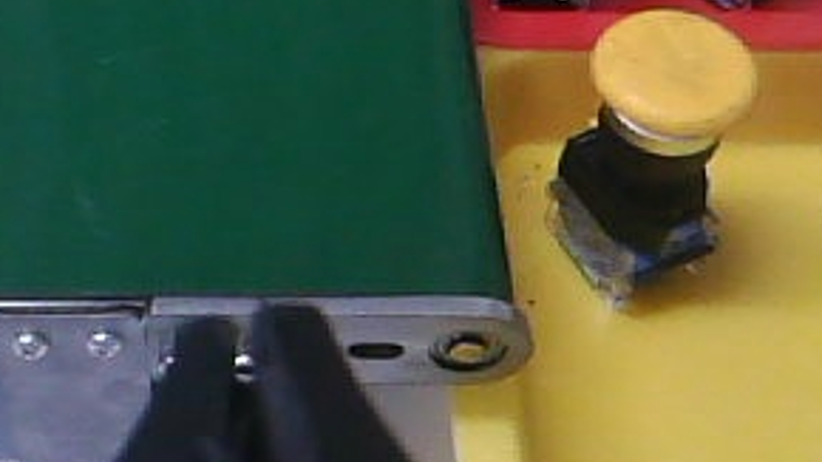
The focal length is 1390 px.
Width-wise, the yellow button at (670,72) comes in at 36 millimeters.
